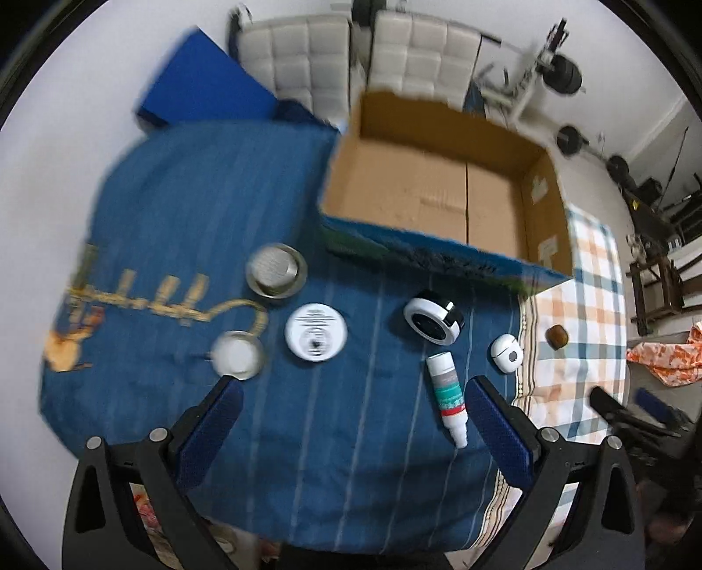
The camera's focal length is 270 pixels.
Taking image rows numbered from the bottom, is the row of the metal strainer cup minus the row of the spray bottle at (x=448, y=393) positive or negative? Positive.
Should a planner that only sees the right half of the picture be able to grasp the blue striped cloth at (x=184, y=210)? No.
